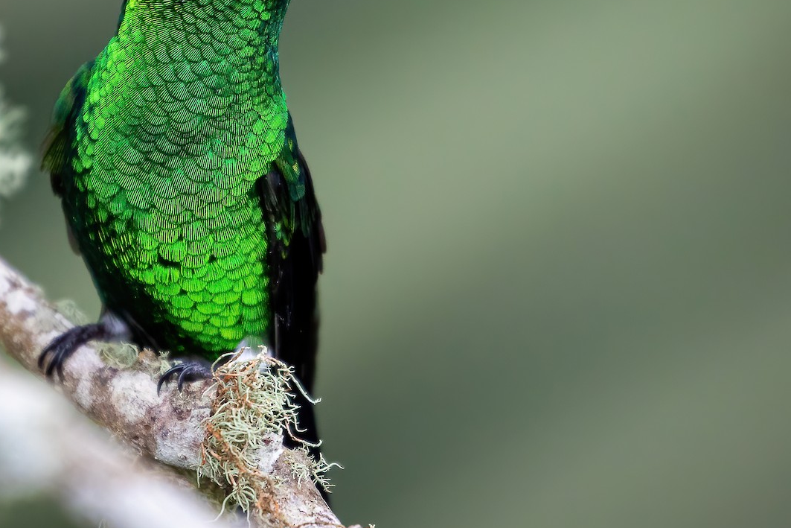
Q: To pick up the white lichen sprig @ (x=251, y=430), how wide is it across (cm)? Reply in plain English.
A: 1.5 cm wide.
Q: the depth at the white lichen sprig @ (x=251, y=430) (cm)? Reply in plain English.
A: That's 17.5 cm.
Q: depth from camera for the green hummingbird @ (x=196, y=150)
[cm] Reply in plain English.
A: About 19.5 cm from the camera.
